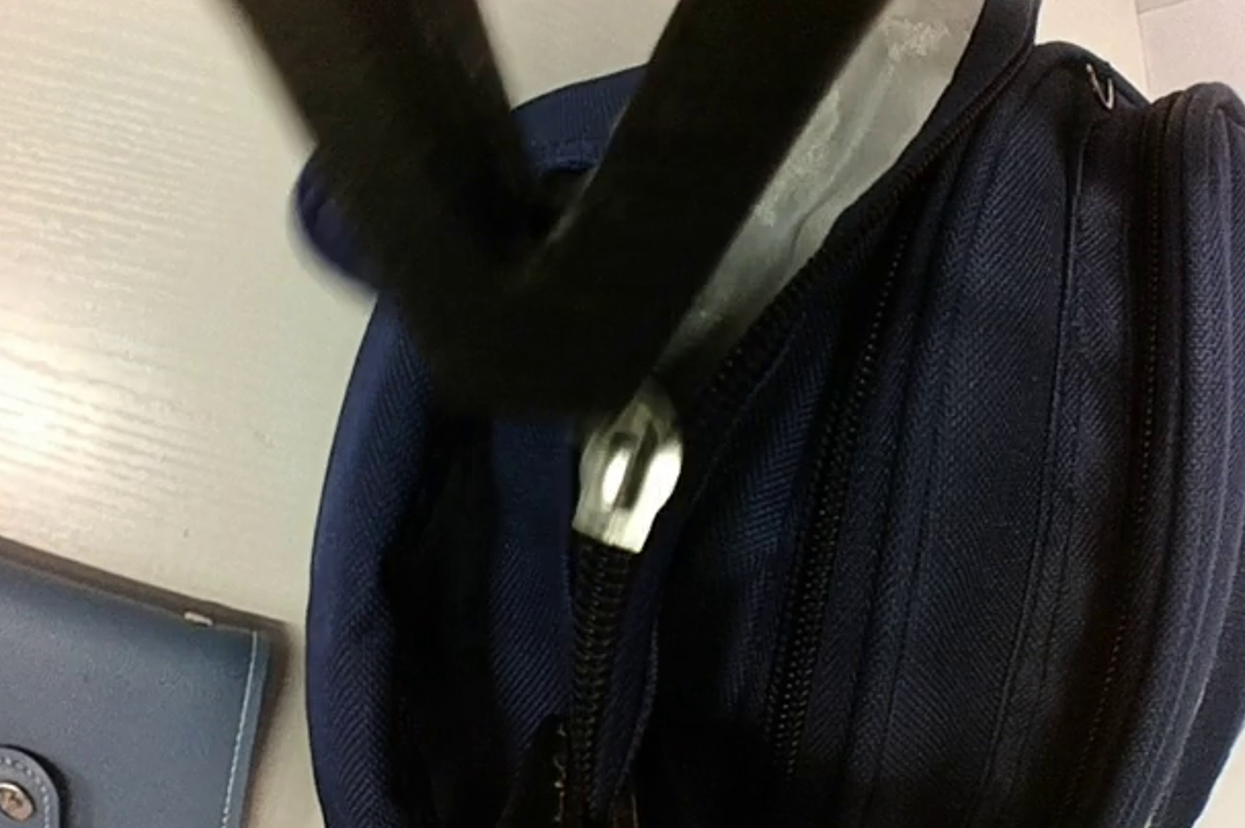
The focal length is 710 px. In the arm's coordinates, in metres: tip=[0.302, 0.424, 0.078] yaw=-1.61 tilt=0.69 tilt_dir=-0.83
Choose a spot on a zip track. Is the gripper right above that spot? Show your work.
Zip track: at (595, 632)
Where the gripper would land: (453, 599)
Offset right in the picture: about -0.016 m, after correcting for the viewing angle (in raw pixels, the point is right of the landing spot)
Offset up in the picture: about 0.025 m, after correcting for the viewing angle (in raw pixels, the point is below the landing spot)
Picture right, in the arm's axes = (cos(yaw), sin(yaw)) = (cos(-1.61), sin(-1.61)) = (-0.039, -0.999)
Picture up, in the arm's axes = (-sin(yaw), cos(yaw)) = (0.999, -0.039)
Move = offset right * picture right + offset up * picture up = -0.016 * (-0.039, -0.999) + 0.025 * (0.999, -0.039) = (0.026, 0.015) m
New position = tip + move = (0.302, 0.424) + (0.026, 0.015) = (0.328, 0.439) m
Length of the move = sqrt(0.026^2 + 0.015^2) = 0.030 m
Lined up (within 0.02 m)? 0.030 >= 0.02, so no
